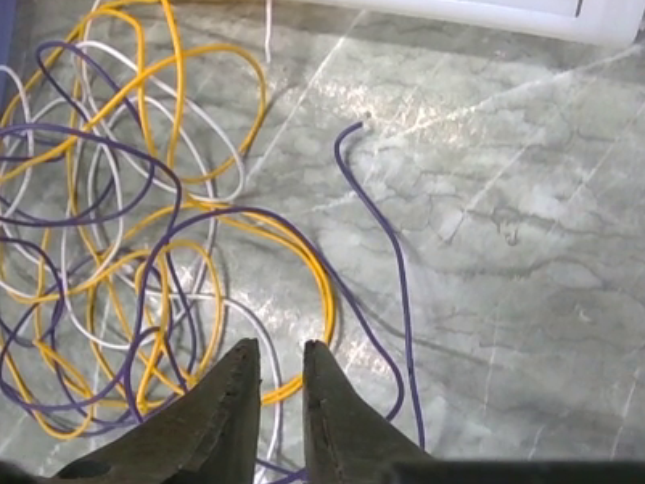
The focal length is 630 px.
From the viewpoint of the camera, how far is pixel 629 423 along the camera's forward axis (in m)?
0.197

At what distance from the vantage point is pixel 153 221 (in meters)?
0.266

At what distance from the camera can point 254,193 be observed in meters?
0.247

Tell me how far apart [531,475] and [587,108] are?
19.1cm

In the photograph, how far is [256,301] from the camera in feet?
0.811

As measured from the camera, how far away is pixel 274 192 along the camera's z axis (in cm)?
24.4

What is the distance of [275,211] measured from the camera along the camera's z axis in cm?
24.4

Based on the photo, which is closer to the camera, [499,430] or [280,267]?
[499,430]

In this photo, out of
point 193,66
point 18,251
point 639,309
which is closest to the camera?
point 639,309

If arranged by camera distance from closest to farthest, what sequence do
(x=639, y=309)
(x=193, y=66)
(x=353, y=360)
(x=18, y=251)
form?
(x=639, y=309) → (x=353, y=360) → (x=193, y=66) → (x=18, y=251)

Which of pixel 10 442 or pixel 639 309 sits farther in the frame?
pixel 10 442

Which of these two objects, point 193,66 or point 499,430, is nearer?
point 499,430

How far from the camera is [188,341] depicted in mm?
259

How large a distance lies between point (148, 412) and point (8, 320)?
9.1 centimetres

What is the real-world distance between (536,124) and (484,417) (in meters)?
0.099

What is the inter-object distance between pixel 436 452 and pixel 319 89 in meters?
0.138

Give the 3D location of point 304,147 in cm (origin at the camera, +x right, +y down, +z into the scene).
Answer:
(-0.7, -3.5, 23.9)

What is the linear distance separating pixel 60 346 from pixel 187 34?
0.151 metres

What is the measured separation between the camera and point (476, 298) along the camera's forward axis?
0.215 metres

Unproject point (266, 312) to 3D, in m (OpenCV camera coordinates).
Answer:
(-0.022, 0.028, 0.246)

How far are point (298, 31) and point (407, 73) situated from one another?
46 millimetres

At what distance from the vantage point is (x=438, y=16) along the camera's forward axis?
193 millimetres

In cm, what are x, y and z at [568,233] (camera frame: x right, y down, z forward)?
(7.8, -0.2, 20.4)
